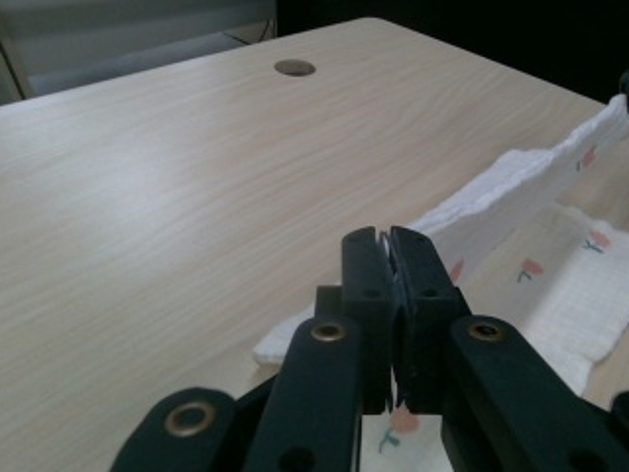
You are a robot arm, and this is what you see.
When the spot at pixel [262, 136] and the spot at pixel [531, 54] are compared by distance to the camera, the closer is the spot at pixel [262, 136].
Between the spot at pixel [54, 191] and the spot at pixel [588, 325], the lens is nearest to the spot at pixel [588, 325].
Measured from the camera, the farther of the spot at pixel [364, 44] and the spot at pixel [177, 235] is the spot at pixel [364, 44].
The depth of the spot at pixel [303, 309] is 0.256 metres.
